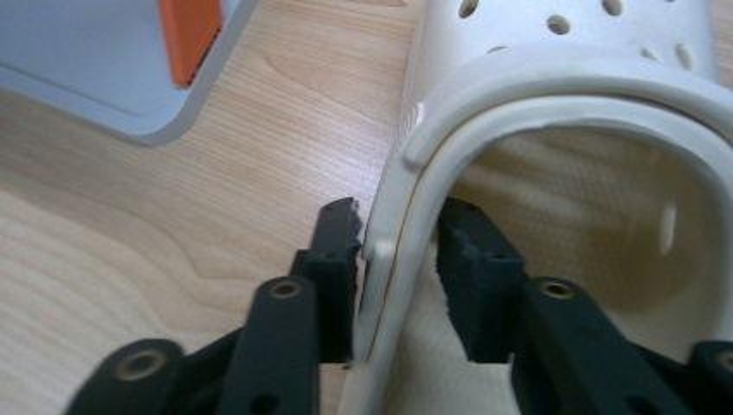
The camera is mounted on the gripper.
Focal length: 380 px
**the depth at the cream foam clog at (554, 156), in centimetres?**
16.0 centimetres.

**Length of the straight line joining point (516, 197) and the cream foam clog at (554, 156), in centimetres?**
2.5 centimetres.

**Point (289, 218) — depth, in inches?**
6.7 inches.

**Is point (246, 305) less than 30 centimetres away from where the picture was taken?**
Yes.

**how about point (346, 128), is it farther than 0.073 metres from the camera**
Yes.

